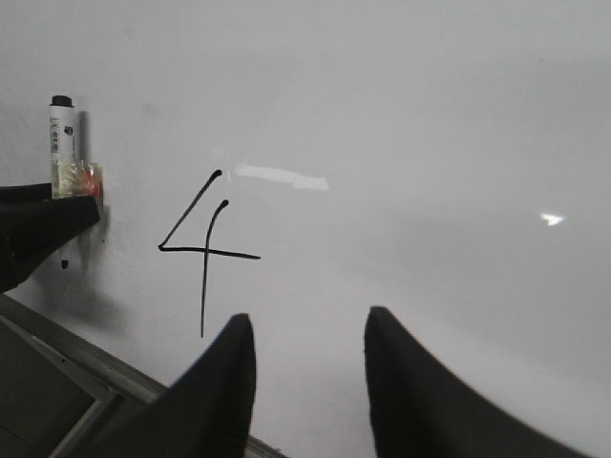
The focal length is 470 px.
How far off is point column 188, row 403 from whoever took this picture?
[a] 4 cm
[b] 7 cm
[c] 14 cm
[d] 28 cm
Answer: b
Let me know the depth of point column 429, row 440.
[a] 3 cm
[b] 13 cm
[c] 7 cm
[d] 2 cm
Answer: c
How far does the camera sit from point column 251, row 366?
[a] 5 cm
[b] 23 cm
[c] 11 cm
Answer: c
